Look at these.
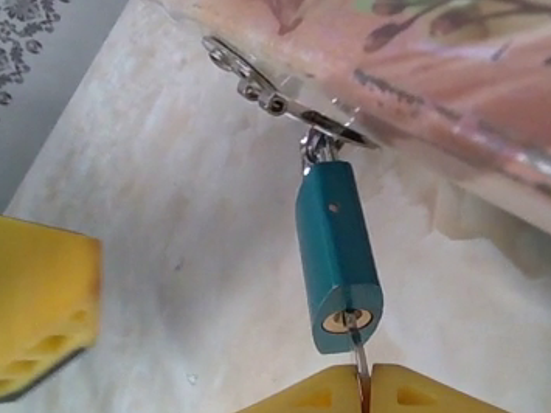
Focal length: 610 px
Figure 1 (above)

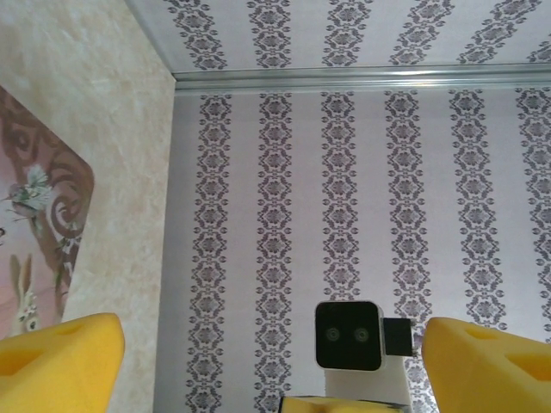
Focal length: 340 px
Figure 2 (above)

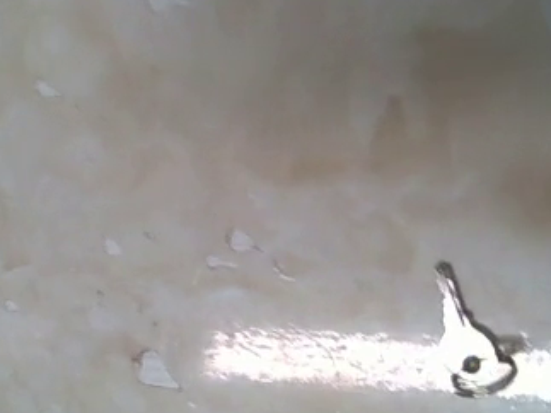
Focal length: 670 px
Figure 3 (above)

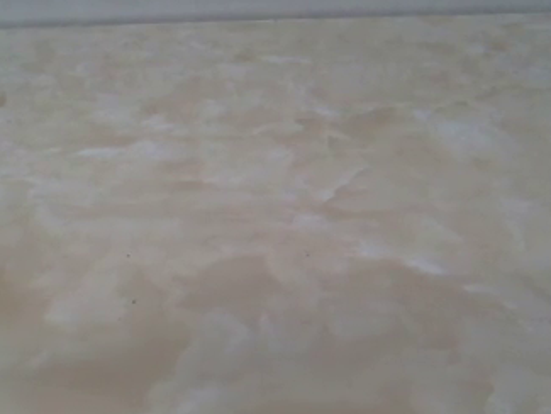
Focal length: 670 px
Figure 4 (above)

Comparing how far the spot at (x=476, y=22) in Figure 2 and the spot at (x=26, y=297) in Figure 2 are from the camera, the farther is the spot at (x=476, y=22) in Figure 2.
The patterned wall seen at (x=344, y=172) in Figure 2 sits 70.5 centimeters from the camera.
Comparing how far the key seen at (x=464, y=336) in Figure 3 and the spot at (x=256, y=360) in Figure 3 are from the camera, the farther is the spot at (x=256, y=360) in Figure 3.
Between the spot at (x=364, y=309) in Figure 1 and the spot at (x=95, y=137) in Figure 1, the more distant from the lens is the spot at (x=95, y=137) in Figure 1.
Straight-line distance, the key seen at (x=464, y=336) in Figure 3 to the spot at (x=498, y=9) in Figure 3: 8.0 centimeters.
